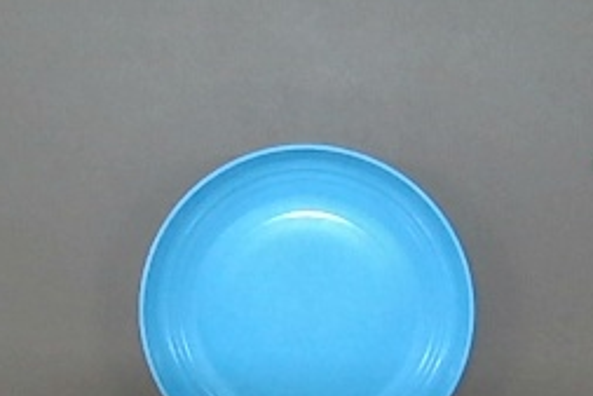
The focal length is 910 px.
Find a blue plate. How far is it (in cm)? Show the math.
Position in the image: (305, 312)
Edge pixels: (139, 311), (474, 311)
Span in pixels = 474 − 139 = 335 px
Actual span ≈ 19.8 cm
Distance = focal length × actual span / span in pixels = 910 × 19.8 / 335 = 53.8 cm
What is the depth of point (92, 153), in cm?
55.4
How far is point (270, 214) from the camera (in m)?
0.55
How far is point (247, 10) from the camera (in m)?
0.54
